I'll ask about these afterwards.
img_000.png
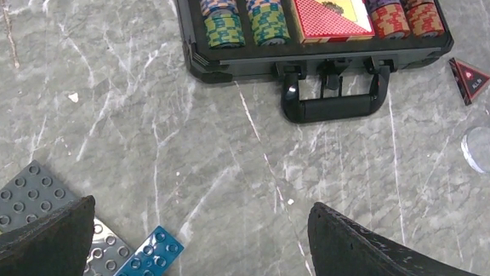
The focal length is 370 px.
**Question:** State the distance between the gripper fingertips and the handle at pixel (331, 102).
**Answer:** roughly 0.320 metres

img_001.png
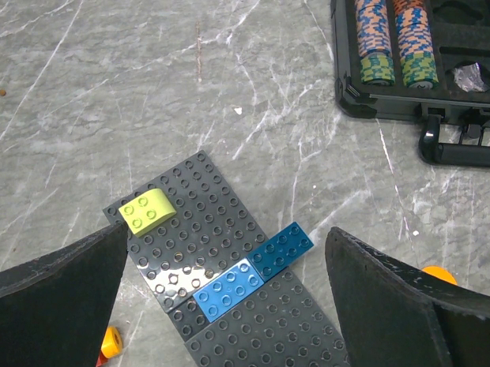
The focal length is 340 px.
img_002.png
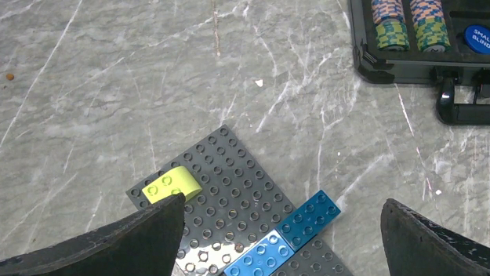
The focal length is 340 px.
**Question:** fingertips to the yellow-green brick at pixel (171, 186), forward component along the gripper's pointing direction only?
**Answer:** roughly 0.113 metres

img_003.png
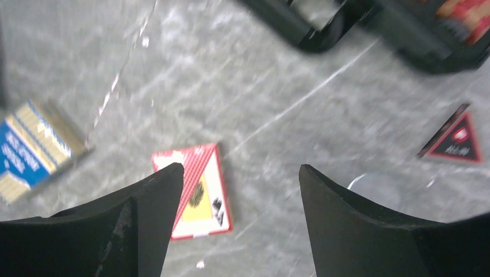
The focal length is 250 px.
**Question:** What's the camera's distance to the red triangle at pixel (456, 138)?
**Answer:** roughly 0.251 metres

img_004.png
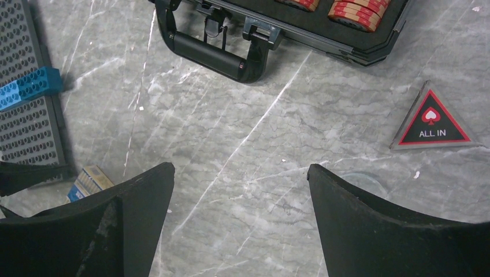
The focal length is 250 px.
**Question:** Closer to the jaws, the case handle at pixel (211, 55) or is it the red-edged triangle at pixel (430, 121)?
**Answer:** the case handle

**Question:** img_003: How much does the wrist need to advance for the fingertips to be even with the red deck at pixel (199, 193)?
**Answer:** roughly 0.034 metres

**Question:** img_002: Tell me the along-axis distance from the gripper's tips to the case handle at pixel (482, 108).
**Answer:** roughly 0.242 metres

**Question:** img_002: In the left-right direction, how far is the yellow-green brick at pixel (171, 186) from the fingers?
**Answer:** left by 0.118 metres

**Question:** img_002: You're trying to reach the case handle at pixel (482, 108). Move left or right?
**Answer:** right

